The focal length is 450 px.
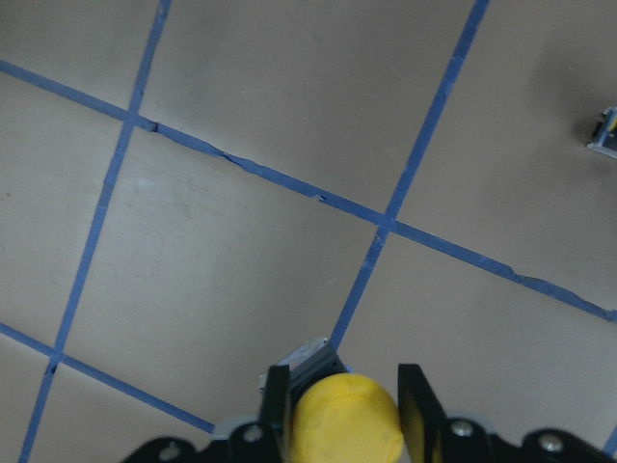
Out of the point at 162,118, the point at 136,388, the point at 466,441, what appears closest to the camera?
the point at 466,441

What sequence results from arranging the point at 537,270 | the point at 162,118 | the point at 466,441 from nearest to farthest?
1. the point at 466,441
2. the point at 537,270
3. the point at 162,118

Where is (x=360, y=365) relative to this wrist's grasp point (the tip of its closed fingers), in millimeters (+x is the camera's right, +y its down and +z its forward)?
(32, 57, 229)

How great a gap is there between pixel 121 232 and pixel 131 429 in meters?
0.19

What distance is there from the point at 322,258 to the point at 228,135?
0.427ft

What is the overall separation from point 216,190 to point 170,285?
0.10 meters

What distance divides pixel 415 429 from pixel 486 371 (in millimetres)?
274

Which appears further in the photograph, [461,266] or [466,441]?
[461,266]

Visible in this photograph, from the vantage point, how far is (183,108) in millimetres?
380

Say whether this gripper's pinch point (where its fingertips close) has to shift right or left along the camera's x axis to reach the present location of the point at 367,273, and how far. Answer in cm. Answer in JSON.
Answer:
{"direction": "right", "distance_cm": 3.7}

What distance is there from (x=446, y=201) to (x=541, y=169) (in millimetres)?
74

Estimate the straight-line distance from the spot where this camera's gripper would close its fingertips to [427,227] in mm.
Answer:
228

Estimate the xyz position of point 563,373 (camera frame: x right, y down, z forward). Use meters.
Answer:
(0.207, 0.115, 0.364)

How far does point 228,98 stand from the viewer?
0.37m

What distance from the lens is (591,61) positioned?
0.33 metres

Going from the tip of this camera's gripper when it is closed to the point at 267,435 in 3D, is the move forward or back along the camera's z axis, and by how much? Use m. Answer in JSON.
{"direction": "back", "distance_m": 0.048}

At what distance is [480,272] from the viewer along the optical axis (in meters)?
0.36

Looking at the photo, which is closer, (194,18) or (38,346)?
(194,18)

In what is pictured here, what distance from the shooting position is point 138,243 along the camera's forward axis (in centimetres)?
40.5

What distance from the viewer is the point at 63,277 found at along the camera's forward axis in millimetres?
421

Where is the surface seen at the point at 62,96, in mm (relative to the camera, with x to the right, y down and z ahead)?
(-219, -121, 395)

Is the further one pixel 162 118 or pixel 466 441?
pixel 162 118

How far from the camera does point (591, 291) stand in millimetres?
351

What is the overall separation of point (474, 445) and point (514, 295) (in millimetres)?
284

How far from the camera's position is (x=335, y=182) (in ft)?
1.21

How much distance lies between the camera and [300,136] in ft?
1.21

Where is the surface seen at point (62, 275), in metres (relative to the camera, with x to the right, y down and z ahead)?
(-0.233, 0.040, 0.421)
